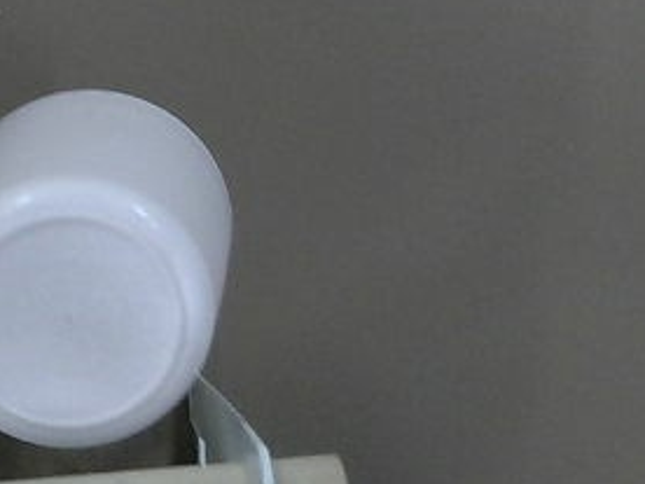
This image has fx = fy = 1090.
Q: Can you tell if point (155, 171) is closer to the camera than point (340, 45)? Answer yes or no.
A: Yes
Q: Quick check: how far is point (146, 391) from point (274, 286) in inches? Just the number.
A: 7
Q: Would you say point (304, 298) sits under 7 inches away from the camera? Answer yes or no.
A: No
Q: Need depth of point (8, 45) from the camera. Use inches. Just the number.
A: 14
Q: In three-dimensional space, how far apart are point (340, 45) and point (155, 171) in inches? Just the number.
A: 7
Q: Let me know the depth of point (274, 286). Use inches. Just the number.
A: 15
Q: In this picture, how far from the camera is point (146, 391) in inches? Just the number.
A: 8
